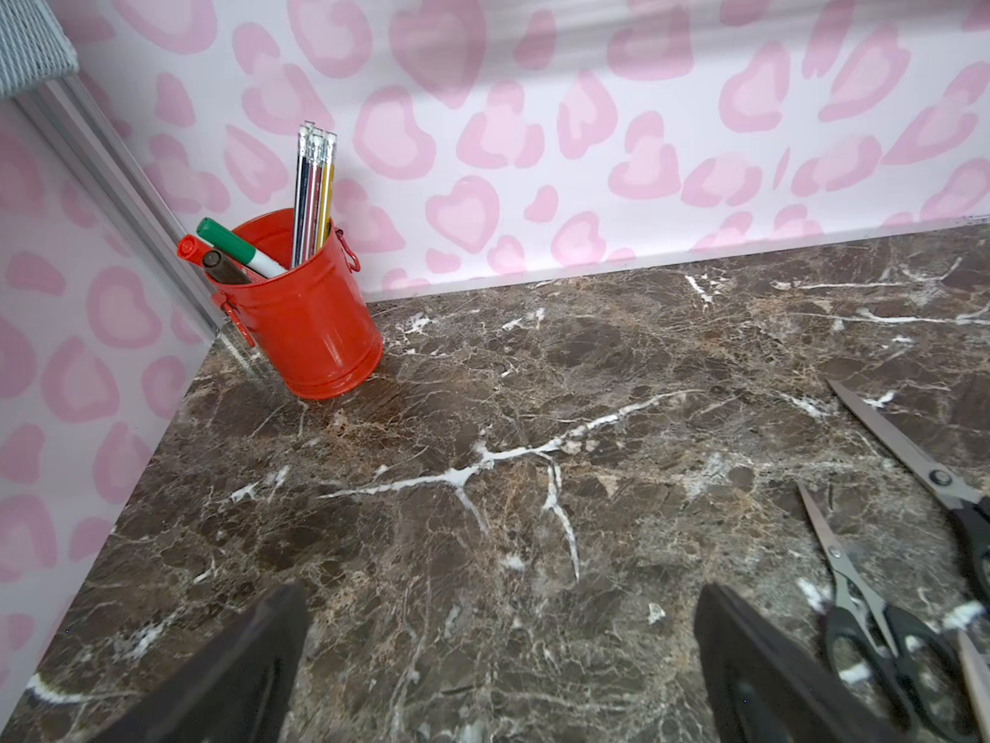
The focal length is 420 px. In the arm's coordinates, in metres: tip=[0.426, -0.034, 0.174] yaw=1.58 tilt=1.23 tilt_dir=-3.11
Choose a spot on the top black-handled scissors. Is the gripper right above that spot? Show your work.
Top black-handled scissors: at (897, 625)
Where the gripper would land: (520, 707)
Error right in the image ~ 0.189 m
Error up in the image ~ 0.026 m
Image right, in the arm's axes = (cos(yaw), sin(yaw)) = (cos(1.58), sin(1.58)) = (-0.009, 1.000)
Image up, in the arm's axes = (-sin(yaw), cos(yaw)) = (-1.000, -0.009)
Move = error right * image right + error up * image up = 0.189 * (-0.009, 1.000) + 0.026 * (-1.000, -0.009) = (-0.028, 0.189) m
New position = tip + move = (0.426, -0.034) + (-0.028, 0.189) = (0.398, 0.155) m
Distance to move = sqrt((-0.028)**2 + 0.189**2) = 0.191 m
Lined up (within 0.02 m)? 0.191 >= 0.02, so no
